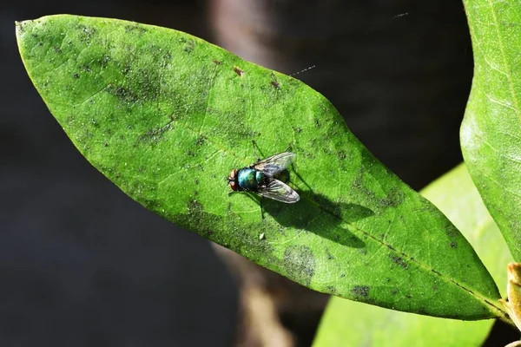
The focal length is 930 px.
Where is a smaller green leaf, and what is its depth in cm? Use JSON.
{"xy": [211, 133], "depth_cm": 13.9}
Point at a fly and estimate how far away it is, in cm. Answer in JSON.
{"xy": [266, 178], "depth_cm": 14.9}
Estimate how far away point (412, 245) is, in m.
0.143
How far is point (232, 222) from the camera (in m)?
0.141
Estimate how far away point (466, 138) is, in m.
0.143
